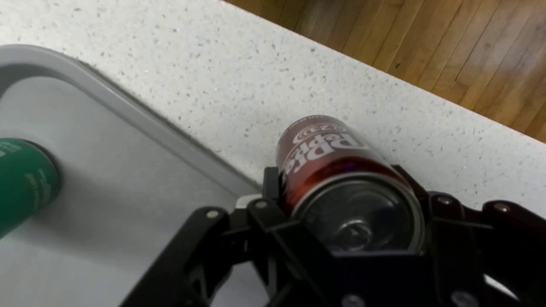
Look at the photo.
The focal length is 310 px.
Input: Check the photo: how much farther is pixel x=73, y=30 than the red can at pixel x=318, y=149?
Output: Pixel x=73, y=30 is farther from the camera than the red can at pixel x=318, y=149 by 2.0 in.
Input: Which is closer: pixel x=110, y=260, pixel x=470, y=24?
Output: In this photo, of pixel x=110, y=260 and pixel x=470, y=24, the one closer to the camera is pixel x=110, y=260.
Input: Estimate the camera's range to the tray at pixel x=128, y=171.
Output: From the look of it, the tray at pixel x=128, y=171 is 9.1 in from the camera.
